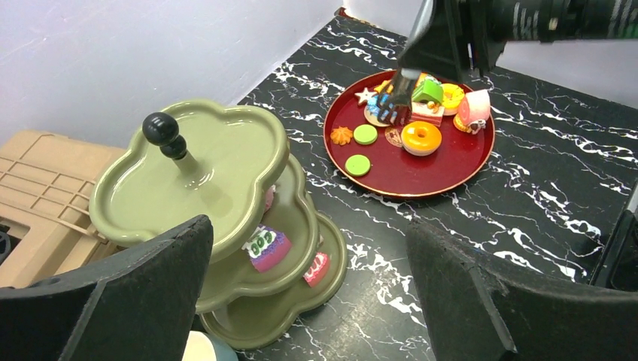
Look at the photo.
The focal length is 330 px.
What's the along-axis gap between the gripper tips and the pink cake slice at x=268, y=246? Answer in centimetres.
9.6 cm
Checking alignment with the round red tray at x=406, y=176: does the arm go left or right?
Right
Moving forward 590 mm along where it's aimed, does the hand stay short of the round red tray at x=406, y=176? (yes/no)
No
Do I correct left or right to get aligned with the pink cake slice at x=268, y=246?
Left
